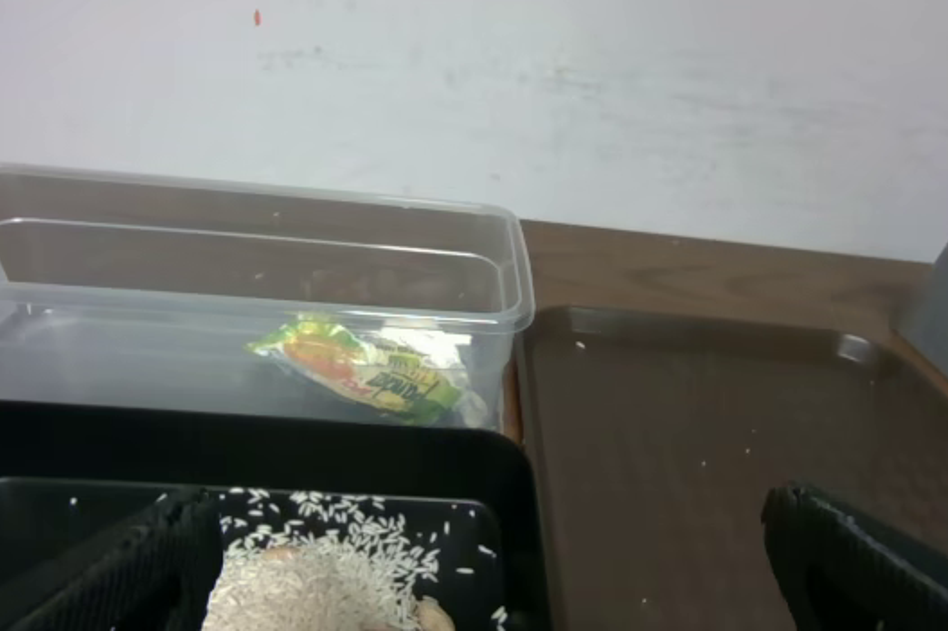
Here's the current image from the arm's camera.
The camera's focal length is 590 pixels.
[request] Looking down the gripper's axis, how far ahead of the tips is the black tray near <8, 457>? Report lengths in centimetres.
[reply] 14.3 cm.
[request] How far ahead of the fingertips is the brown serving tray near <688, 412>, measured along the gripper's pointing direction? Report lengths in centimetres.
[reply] 23.9 cm.
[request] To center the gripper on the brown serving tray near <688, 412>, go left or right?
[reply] Right.
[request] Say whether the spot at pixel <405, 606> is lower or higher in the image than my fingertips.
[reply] Lower.
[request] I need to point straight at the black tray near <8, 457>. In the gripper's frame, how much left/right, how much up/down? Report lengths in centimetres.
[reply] 22.8 cm left / 11.1 cm down.
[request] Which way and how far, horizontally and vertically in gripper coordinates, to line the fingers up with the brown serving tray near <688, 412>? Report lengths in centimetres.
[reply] 12.8 cm right / 15.4 cm down.
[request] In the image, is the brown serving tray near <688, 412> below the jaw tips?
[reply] No.
